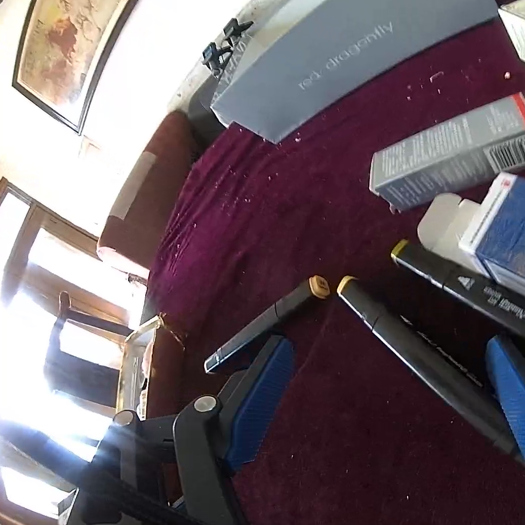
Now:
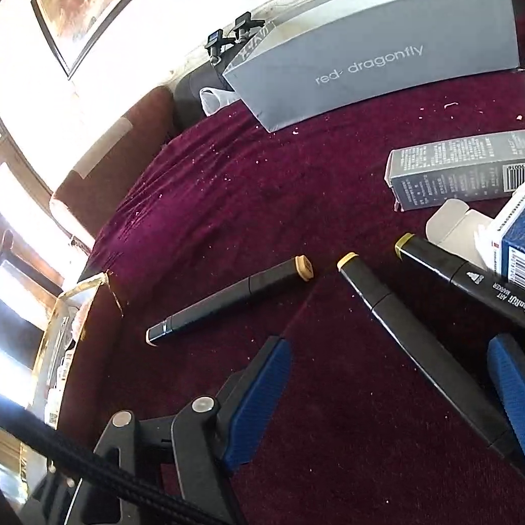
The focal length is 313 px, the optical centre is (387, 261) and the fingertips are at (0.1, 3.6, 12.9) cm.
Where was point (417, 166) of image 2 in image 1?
[397, 170]
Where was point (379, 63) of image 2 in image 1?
[354, 51]
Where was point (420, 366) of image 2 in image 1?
[420, 375]
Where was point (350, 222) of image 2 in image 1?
[356, 228]
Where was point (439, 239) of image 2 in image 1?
[432, 241]
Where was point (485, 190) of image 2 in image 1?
[474, 177]
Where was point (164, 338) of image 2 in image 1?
[220, 367]
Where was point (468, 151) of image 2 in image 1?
[445, 141]
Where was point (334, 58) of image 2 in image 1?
[310, 59]
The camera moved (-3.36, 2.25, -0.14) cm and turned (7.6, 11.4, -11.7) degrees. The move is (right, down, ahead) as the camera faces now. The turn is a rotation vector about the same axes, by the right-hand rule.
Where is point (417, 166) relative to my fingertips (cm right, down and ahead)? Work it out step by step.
Match in image 1: (397, 170)
Lens distortion: small
Corrected for the turn = (397, 170) rotated by (-7.6, -11.4, 11.7) degrees = (349, 210)
Shift in x = 349 - 417 = -68 px
Pixels from centre = 349 - 387 = -38 px
Depth = (focal length × move right - pixels from centre × move ahead) / shift = (313 × (-3.36) - (-38) × (-0.14)) / (-68) = (-1051.68 - 5.32) / (-68) = -1057 / (-68) = 15.5 cm
Right of the camera ≈ 1.5 cm
Down from the camera ≈ -4.9 cm
Offset = (right, down, depth) - fingertips = (1.5, -4.9, 15.5) - (0.1, 3.6, 12.9) = (1.4, -8.5, 2.6) cm
Would the fingertips close on that exact spot? no
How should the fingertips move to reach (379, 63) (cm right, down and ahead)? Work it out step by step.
Match in image 1: (354, 51)
Lens distortion: too large to triangulate
Estimated depth ≈ 24.7 cm
Right of the camera ≈ -0.8 cm
Down from the camera ≈ -18.3 cm
Offset = (right, down, depth) - fingertips = (-0.8, -18.3, 24.7) - (0.1, 3.6, 12.9) = (-0.9, -21.9, 11.8) cm
Would the fingertips close on that exact spot? no
